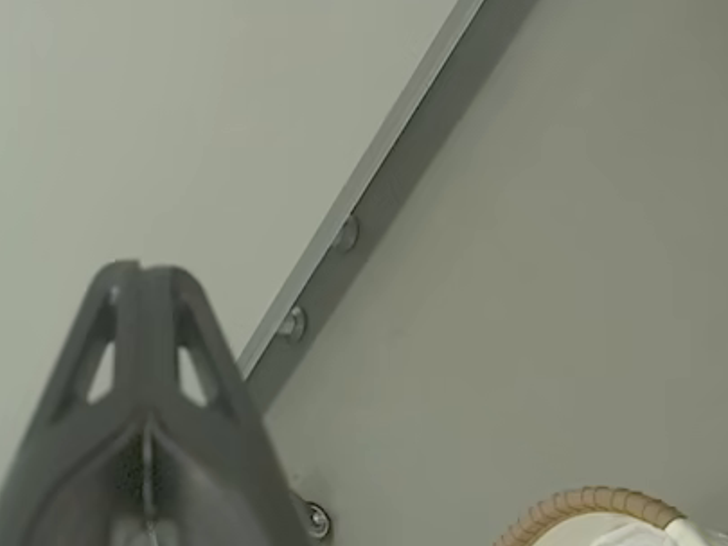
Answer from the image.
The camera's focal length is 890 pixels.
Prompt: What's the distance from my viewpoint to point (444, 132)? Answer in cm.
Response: Around 79.7 centimeters.

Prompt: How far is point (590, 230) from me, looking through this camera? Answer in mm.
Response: Around 656 millimeters.

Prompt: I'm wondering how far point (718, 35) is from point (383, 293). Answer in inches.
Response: Straight line: 13.0 inches.

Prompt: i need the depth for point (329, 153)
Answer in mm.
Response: The camera is 729 millimeters from point (329, 153).

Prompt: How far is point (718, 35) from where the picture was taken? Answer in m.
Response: Close to 0.606 meters.

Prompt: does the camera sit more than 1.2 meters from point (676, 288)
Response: nope

